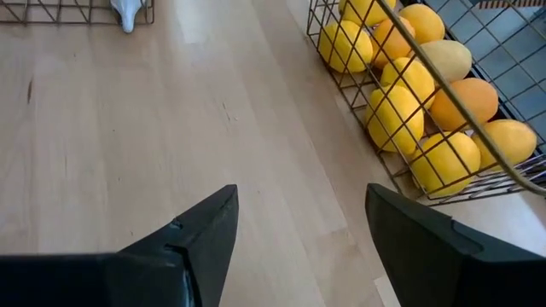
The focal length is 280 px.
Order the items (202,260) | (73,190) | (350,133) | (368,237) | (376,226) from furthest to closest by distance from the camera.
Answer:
1. (350,133)
2. (368,237)
3. (73,190)
4. (376,226)
5. (202,260)

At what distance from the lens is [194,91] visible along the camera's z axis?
0.931ft

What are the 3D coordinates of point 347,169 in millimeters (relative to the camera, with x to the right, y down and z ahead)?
(76, 16, 284)

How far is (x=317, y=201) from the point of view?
0.261 meters

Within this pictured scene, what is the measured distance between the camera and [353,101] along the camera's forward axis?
314mm

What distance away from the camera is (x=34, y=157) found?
22.6 cm

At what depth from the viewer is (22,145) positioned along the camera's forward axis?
228 millimetres

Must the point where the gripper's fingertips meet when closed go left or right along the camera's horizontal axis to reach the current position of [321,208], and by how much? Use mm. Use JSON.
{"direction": "right", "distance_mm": 34}

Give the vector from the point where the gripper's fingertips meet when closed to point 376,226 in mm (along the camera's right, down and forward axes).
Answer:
(25, 7, -13)

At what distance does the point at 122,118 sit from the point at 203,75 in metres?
0.092

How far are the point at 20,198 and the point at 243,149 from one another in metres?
0.179

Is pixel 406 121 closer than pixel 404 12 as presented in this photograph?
Yes

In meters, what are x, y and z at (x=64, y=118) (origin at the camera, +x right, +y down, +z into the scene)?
(-0.186, -0.032, 0.244)

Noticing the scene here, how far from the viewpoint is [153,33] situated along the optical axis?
305 mm

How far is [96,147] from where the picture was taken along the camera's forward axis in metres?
0.239

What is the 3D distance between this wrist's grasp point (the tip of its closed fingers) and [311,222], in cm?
15.1

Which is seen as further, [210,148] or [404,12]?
[404,12]

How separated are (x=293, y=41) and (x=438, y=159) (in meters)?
0.212

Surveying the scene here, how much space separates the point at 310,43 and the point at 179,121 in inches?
7.66

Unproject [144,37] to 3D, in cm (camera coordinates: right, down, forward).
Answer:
(-14.1, -12.7, 30.0)

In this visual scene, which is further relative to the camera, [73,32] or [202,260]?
[73,32]

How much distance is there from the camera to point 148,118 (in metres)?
0.261

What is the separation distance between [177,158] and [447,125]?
26.7cm

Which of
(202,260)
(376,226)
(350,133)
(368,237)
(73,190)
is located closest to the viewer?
(202,260)

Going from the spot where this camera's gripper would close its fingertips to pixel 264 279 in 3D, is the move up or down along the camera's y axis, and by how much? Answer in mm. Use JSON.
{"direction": "down", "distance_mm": 83}

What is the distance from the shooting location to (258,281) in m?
0.221

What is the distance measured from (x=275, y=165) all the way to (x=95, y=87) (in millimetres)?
188
